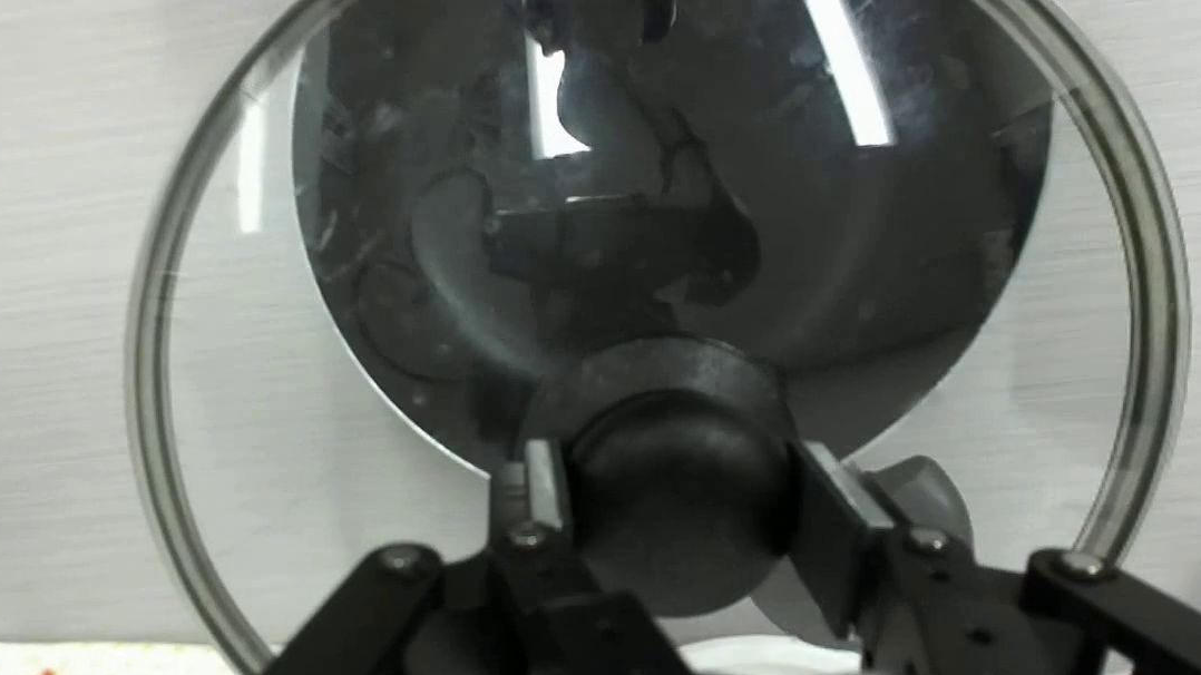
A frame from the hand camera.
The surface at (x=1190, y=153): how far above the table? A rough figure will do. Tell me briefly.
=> Measured up from the table, the surface at (x=1190, y=153) is at 0 inches.
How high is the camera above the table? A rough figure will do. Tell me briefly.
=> The lens's height over the table is 15 inches.
